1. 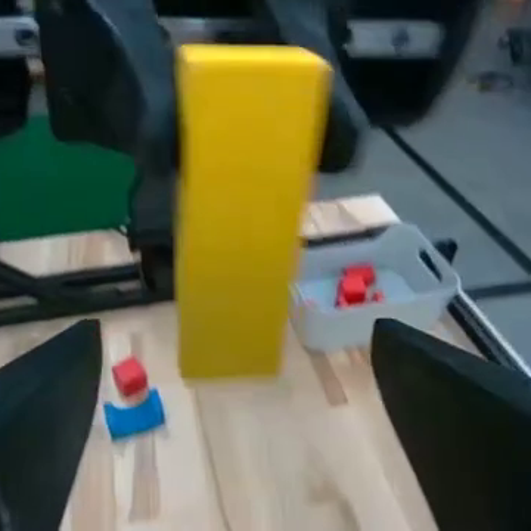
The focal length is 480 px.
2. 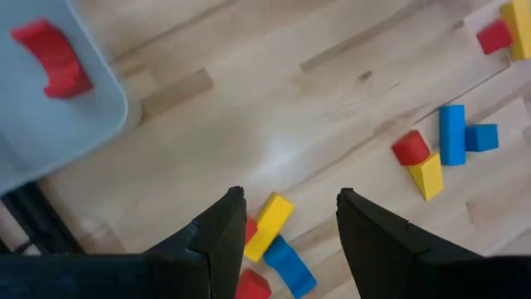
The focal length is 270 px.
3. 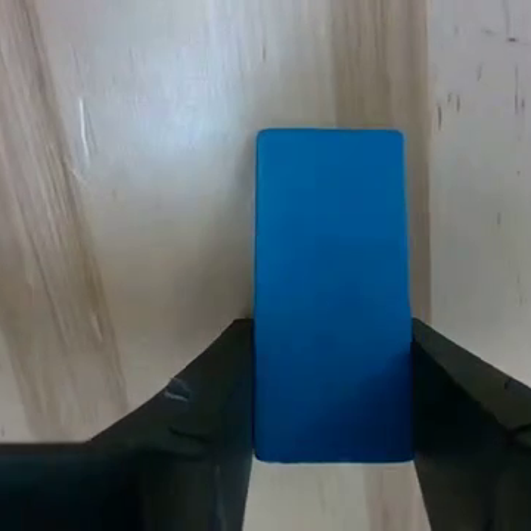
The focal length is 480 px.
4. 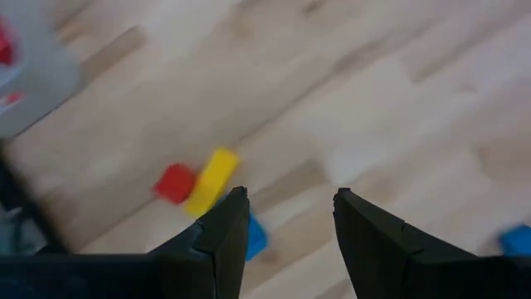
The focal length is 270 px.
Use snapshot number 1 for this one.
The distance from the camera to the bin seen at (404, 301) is 54.7 centimetres.
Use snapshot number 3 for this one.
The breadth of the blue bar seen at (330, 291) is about 2.9 centimetres.
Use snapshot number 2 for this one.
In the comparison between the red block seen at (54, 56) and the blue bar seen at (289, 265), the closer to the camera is the red block.
